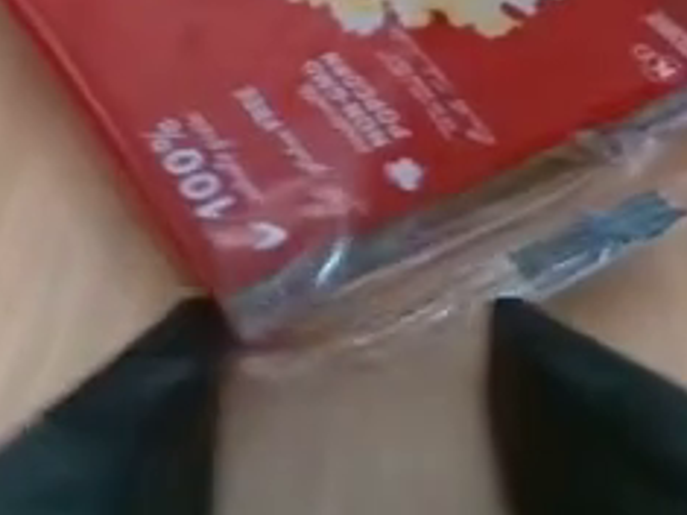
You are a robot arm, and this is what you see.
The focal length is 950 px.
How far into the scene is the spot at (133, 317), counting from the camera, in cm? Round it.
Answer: Its depth is about 11 cm.
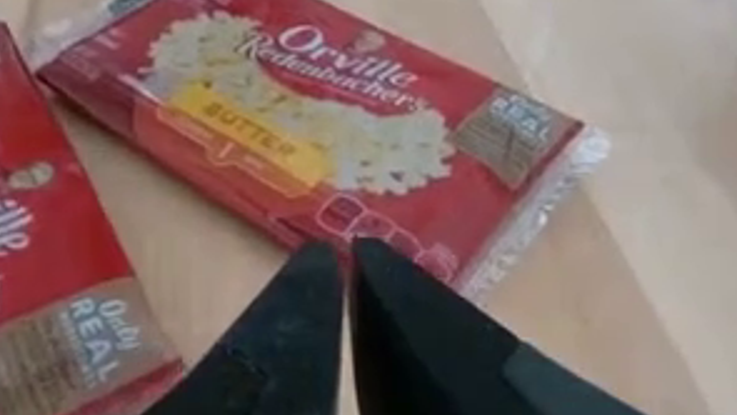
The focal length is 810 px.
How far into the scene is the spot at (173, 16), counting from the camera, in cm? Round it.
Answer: Its depth is about 29 cm.
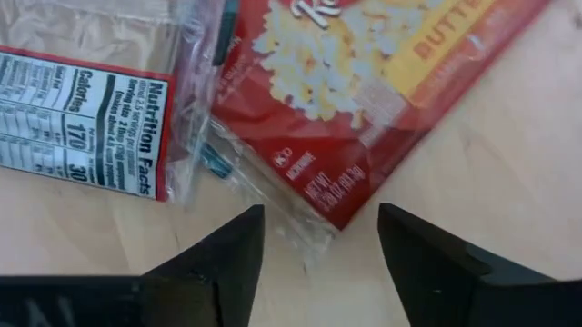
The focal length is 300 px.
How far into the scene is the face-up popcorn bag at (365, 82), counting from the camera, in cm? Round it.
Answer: Its depth is about 10 cm.
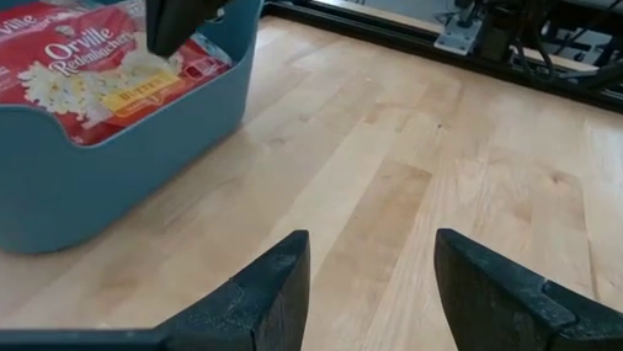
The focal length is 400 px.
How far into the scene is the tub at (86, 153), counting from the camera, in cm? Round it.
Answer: Its depth is about 24 cm.
